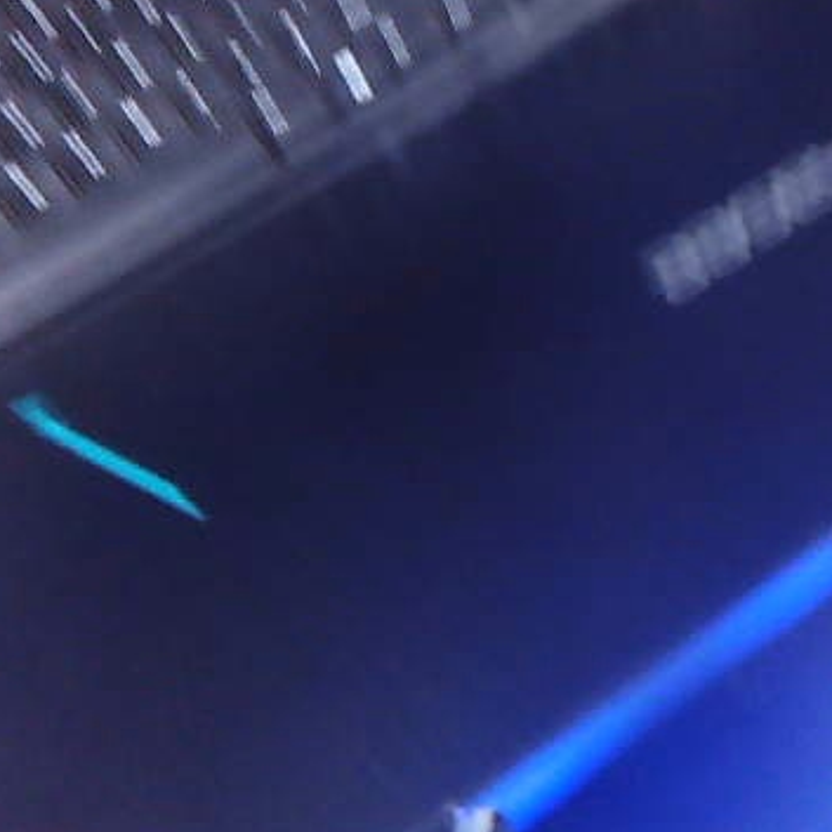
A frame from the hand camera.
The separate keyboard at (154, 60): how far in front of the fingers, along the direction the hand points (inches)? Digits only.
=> 10.9
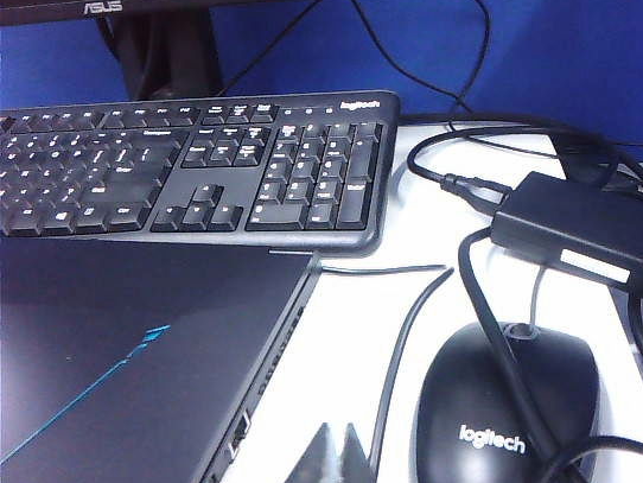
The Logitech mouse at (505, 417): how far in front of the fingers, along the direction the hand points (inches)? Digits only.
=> 2.0
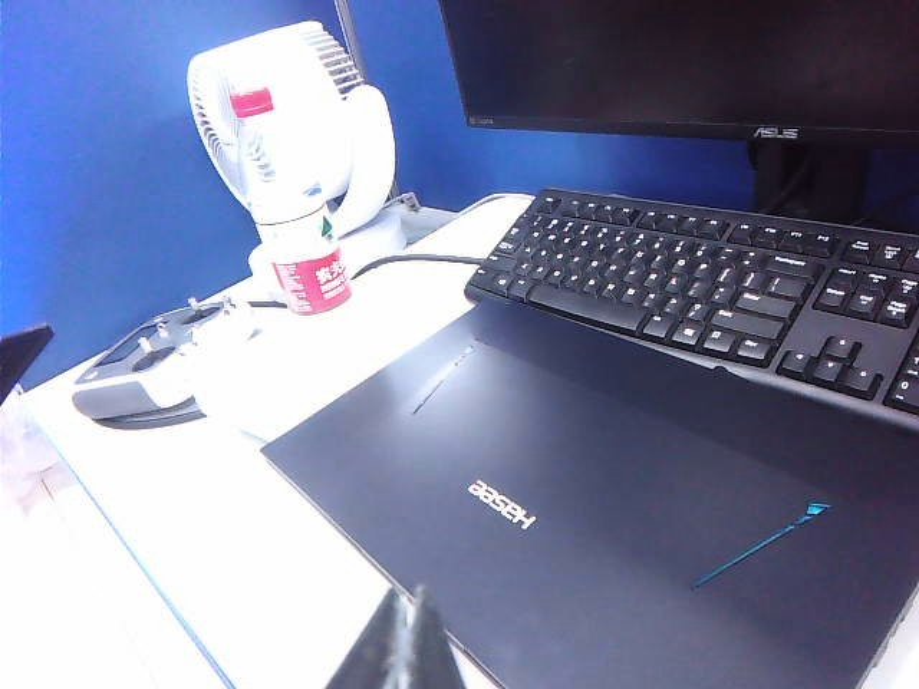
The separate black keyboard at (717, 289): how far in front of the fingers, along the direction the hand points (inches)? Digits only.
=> 14.9
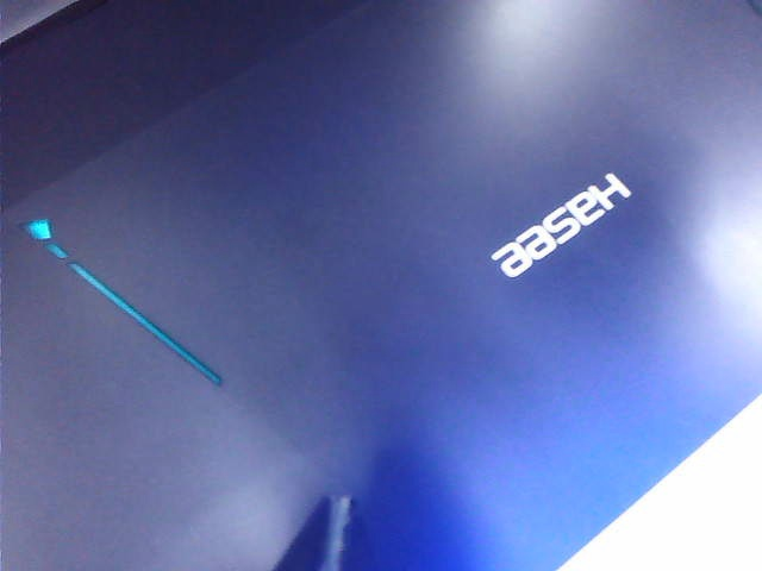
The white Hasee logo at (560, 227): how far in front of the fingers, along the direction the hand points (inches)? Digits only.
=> 3.6
